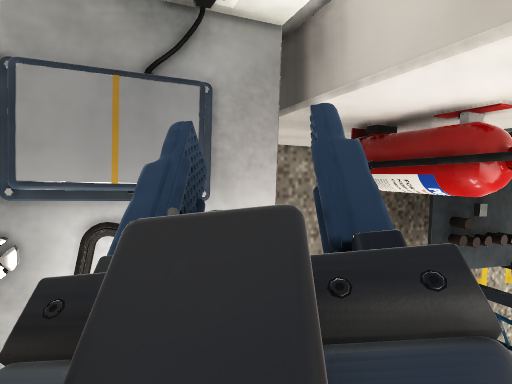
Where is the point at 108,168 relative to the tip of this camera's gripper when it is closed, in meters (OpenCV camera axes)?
(-0.191, -0.006, 0.289)

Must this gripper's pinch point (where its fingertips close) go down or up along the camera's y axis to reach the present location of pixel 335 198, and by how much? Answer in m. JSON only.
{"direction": "down", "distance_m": 0.026}

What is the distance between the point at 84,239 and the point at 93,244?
0.015m

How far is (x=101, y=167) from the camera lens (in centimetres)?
44.2

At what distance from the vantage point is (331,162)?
0.372ft

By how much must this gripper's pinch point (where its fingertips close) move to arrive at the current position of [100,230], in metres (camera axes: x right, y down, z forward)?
(-0.233, 0.082, 0.358)

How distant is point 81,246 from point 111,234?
0.045 m

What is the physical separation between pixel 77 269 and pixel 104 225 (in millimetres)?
75

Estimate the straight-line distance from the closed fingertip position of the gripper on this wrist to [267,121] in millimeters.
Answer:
483

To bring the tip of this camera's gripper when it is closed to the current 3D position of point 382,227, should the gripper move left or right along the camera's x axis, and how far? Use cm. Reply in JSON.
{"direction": "right", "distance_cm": 3.3}

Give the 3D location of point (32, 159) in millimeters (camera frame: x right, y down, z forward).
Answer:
(-270, -39, 414)

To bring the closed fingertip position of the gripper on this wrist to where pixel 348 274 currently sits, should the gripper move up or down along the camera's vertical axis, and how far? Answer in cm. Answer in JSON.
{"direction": "down", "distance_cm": 4.1}

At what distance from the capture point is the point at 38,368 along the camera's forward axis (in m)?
0.064

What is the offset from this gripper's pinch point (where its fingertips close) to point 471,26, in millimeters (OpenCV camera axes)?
(228, -151, 206)

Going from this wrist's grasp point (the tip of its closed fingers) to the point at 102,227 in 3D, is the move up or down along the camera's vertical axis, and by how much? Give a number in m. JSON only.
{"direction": "down", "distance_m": 0.078}

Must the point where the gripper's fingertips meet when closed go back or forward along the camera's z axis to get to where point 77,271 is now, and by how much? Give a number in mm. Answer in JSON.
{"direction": "forward", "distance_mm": 356}

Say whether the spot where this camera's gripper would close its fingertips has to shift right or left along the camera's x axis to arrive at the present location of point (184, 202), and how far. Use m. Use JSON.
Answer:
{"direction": "left", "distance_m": 0.026}

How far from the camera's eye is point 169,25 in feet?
1.822

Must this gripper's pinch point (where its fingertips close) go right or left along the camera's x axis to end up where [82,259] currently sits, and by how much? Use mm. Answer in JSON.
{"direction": "left", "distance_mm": 257}

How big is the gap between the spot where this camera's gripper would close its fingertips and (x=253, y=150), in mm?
467
